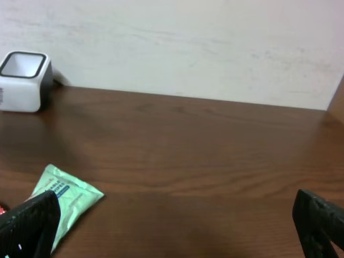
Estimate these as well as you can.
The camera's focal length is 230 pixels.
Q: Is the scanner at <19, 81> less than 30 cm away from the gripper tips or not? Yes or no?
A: no
